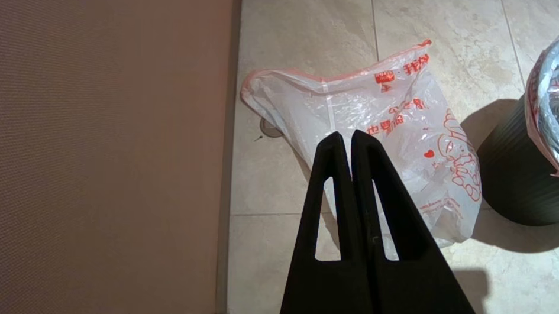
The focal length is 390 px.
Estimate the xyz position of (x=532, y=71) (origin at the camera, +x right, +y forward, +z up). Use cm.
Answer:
(33.0, 47.4, 11.1)

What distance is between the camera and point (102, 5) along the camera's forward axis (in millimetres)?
309

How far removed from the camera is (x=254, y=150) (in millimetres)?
747

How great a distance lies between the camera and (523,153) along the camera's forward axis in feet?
1.66

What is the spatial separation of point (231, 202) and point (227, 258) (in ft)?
0.33

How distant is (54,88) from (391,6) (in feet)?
2.71

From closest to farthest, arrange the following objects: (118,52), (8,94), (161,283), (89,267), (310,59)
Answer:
1. (8,94)
2. (89,267)
3. (118,52)
4. (161,283)
5. (310,59)

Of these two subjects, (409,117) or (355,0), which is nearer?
(409,117)

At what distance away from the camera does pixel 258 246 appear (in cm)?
66.8

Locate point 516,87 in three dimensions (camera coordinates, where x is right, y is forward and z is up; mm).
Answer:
(515, 795, 151)

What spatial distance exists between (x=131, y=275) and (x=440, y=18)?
0.86 m

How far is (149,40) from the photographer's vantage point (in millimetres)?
391

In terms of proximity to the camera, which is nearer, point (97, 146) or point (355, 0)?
point (97, 146)

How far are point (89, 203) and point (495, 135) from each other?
60.5cm

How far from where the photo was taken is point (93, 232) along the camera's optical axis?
0.954 ft

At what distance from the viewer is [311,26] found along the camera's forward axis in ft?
2.89

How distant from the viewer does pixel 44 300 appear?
0.790 feet

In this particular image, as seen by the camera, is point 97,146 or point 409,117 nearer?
point 97,146

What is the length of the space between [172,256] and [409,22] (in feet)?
2.44

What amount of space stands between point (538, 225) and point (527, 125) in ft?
0.95

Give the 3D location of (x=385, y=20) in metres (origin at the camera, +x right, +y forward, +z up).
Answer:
(0.248, 0.883, 0.318)

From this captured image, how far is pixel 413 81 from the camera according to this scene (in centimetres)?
72.0

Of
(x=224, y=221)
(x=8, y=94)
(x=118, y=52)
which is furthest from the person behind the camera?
(x=224, y=221)
